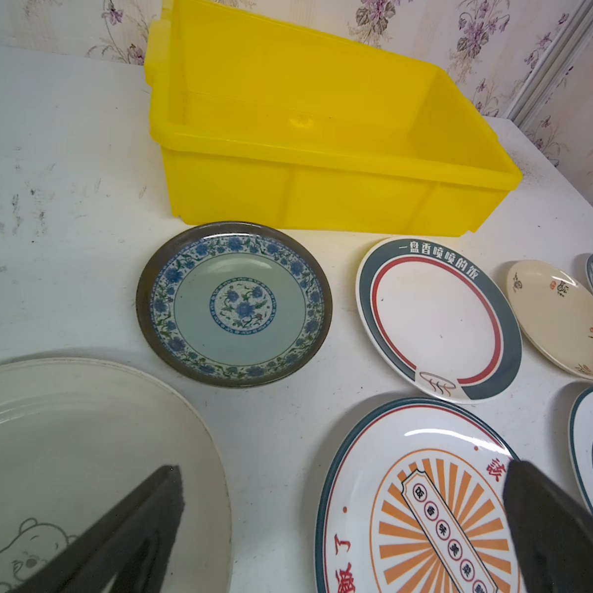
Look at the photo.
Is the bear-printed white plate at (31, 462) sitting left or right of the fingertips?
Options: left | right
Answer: left
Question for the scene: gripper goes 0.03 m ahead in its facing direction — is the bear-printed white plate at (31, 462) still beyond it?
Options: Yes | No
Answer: Yes
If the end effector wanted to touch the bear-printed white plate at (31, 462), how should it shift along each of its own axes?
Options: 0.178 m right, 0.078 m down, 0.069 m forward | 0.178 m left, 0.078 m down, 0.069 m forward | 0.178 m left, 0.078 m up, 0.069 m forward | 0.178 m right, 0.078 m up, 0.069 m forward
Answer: 0.178 m left, 0.078 m down, 0.069 m forward
